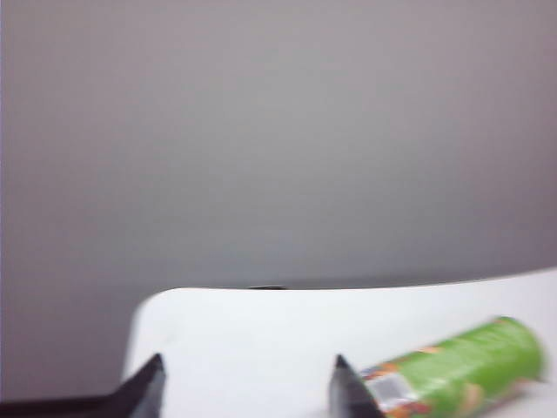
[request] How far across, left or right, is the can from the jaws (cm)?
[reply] right: 14.9 cm
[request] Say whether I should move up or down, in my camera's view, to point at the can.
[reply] down
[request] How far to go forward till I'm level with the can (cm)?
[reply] ~16.1 cm
